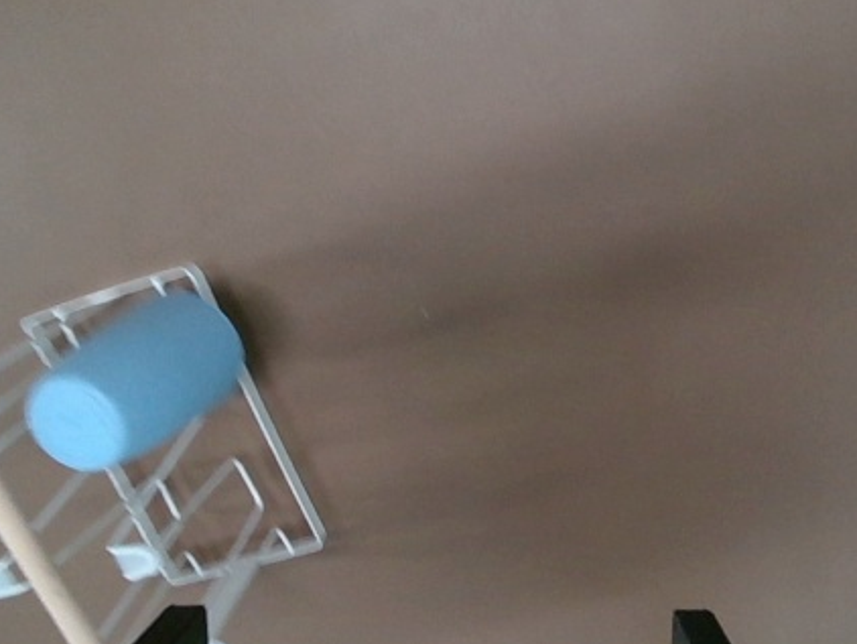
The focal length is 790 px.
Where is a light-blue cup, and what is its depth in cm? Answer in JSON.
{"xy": [159, 366], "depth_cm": 44.3}
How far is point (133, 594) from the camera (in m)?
0.61
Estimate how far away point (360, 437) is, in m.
0.56
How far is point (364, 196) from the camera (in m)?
0.50
